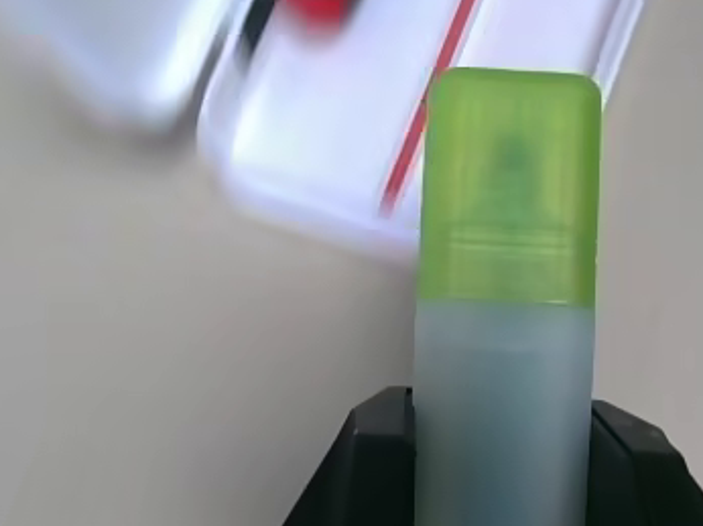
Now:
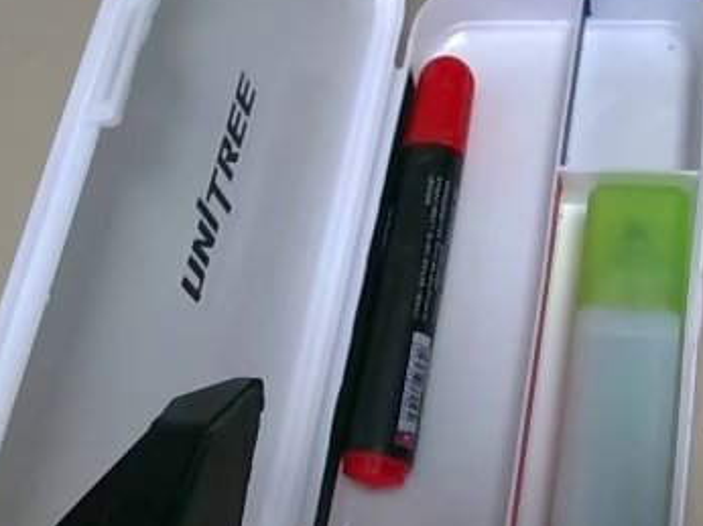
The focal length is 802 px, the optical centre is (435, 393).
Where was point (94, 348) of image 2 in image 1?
out of view
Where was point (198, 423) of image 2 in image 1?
on the gripper
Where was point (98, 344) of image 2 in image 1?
out of view
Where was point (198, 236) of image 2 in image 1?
out of view
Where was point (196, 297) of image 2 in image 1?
out of view
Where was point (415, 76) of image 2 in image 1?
out of view
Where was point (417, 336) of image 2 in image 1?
out of view
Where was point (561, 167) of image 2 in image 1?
out of view
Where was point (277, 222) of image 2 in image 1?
out of view
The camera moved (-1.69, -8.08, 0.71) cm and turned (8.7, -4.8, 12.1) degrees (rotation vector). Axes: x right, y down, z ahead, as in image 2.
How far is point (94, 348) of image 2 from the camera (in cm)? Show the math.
Match in image 1: out of view, so can't triangulate
Estimated depth ≈ 14.6 cm
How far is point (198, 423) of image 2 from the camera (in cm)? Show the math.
Match in image 1: it moves with the camera, so can't triangulate
Estimated depth ≈ 10.2 cm
